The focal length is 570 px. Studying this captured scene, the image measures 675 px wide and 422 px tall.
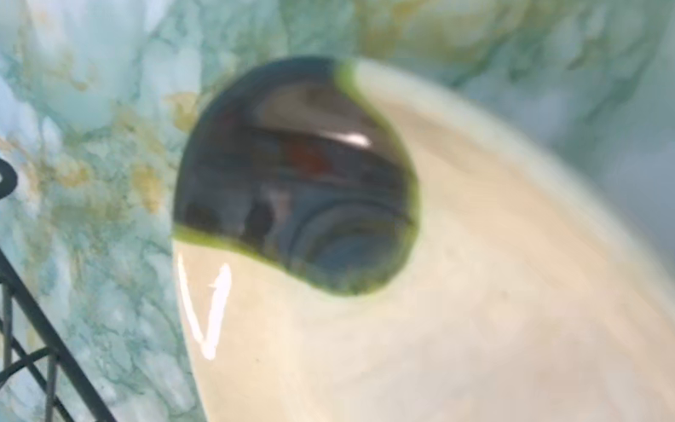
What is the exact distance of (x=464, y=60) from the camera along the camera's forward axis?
0.297 ft

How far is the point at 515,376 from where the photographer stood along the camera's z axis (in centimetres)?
8.7

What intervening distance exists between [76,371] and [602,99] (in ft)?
0.890

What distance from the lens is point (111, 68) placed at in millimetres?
172

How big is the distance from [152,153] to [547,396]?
0.411 ft

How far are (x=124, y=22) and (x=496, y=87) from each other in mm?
106

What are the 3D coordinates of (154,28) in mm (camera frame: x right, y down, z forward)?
(-39, -38, 151)

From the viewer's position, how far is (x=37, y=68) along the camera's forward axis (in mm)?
205

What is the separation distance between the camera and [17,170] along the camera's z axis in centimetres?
25.0

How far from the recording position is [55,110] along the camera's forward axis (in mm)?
206

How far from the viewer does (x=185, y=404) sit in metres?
0.210

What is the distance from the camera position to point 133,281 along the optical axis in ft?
0.683

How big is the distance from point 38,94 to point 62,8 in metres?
0.040

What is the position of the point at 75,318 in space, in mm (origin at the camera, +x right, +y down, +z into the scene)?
(-104, 44, 262)

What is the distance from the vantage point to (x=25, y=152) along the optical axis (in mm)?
238

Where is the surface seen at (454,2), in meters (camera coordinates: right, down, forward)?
(0.019, -0.029, 0.089)

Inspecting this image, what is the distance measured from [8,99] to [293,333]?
6.20 inches

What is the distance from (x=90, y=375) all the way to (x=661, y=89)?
264mm

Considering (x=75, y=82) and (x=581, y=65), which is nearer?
(x=581, y=65)

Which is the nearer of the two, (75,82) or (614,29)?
(614,29)

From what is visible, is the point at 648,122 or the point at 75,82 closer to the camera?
the point at 648,122
